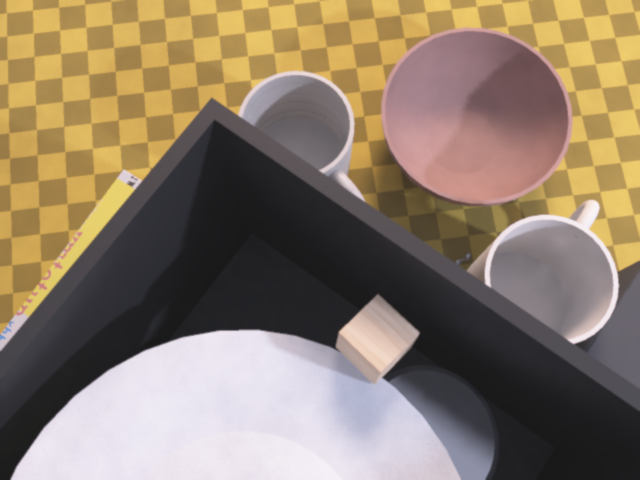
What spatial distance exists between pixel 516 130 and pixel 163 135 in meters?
0.292

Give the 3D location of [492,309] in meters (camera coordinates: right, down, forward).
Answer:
(0.081, 0.033, 0.337)

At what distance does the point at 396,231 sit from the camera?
34.6 cm

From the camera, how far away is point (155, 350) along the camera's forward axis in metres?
0.381

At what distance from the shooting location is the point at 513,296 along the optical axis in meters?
0.558

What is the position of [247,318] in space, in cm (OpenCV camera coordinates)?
(-5.6, 6.1, 55.3)

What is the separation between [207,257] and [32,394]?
0.163 metres

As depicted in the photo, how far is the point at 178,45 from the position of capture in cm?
61.6

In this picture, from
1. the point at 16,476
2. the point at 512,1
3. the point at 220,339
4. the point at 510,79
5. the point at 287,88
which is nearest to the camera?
the point at 16,476

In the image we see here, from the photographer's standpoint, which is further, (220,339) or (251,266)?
(251,266)

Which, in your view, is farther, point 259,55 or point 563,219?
point 259,55

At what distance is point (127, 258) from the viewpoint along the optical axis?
37.3 centimetres

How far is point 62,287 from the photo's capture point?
338 millimetres

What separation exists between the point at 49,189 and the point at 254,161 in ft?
0.899

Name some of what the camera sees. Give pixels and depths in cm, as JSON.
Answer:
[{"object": "bowl", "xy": [476, 117], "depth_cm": 59.6}]

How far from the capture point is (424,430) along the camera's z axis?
0.379 m

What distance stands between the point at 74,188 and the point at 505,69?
36.4 cm

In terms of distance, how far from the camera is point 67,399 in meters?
0.426
